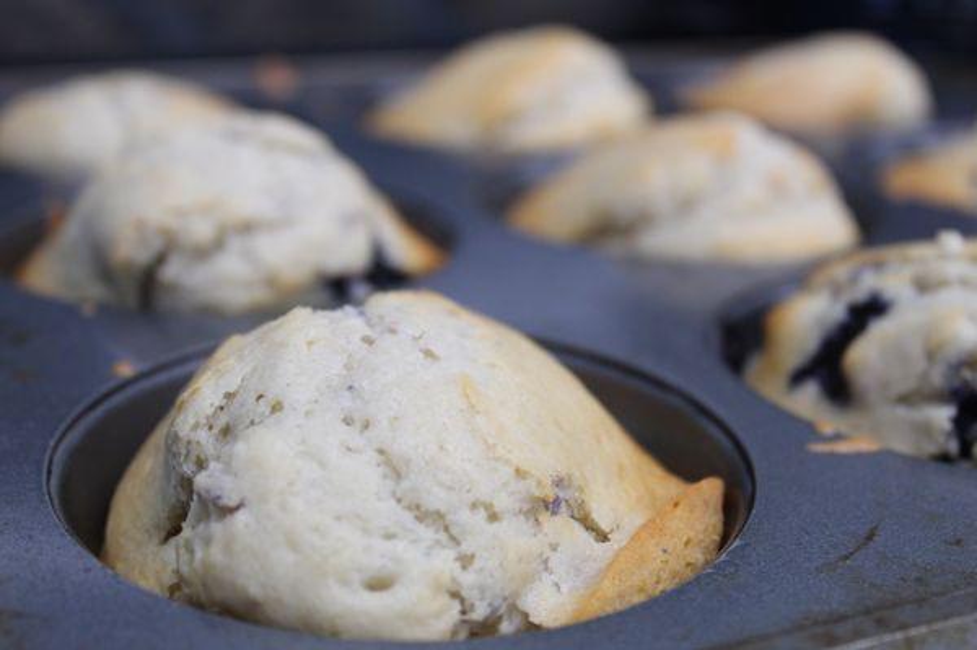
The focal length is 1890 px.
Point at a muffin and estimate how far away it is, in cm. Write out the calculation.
Location: (223, 222)
Opposite edges: (38, 248), (393, 209)
Apparent span = sqrt((393 - 38)**2 + (248 - 209)**2) = 357 px
Physical span ~ 5.2 cm
Depth = focal length * physical span / apparent span = 1890 * 5.2 / 357 = 27.5 cm
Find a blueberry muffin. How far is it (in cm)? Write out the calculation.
Location: (401, 483)
Opposite edges: (132, 468), (718, 502)
Apparent span = sqrt((718 - 132)**2 + (502 - 468)**2) = 587 px
Physical span ~ 6.4 cm
Depth = focal length * physical span / apparent span = 1890 * 6.4 / 587 = 20.6 cm
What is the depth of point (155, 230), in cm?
26.7
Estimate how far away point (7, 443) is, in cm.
22.2
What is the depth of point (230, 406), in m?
0.209
